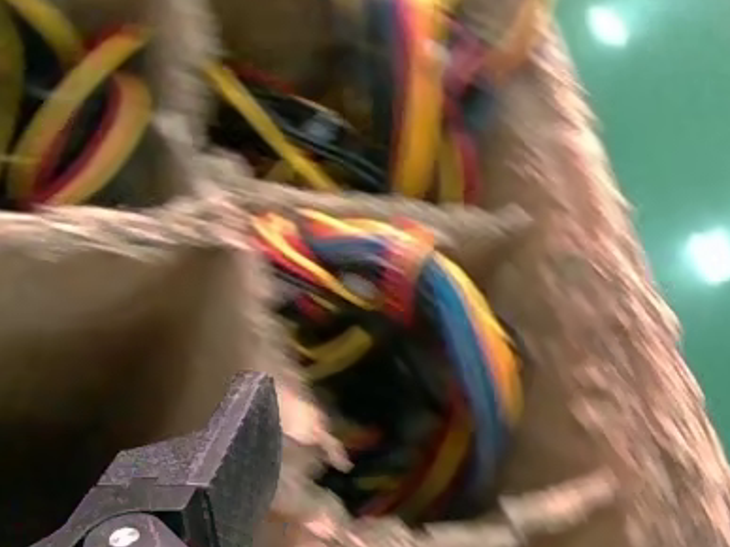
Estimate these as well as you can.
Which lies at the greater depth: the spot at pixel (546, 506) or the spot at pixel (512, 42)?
the spot at pixel (512, 42)
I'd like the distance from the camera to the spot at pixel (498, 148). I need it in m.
0.245 m
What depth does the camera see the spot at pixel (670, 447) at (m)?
0.207 m
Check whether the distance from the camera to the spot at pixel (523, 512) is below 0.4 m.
yep
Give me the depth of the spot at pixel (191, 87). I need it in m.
0.210 m
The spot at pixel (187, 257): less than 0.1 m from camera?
nope
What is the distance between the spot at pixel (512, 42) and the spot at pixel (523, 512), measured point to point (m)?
0.135 m
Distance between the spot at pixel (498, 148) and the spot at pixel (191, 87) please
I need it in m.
0.088 m
